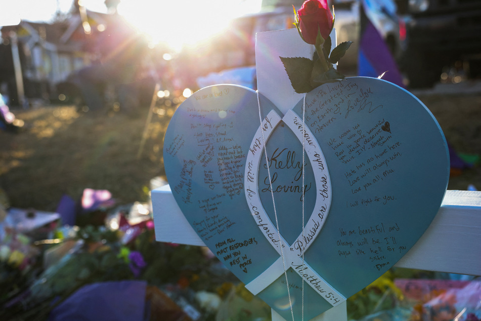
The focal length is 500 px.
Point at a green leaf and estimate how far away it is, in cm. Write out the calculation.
Position in the image: (299, 73)
Edges: (292, 57), (306, 92)
Apparent size = √((306 − 292)² + (92 − 57)²) = 38 px
Physical size ≈ 5.0 cm
Depth = focal length × physical size ÷ apparent size = 500 × 5.0 ÷ 38 = 65.8 cm
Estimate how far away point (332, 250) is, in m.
0.70
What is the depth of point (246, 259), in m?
0.77
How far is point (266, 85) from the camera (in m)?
0.72
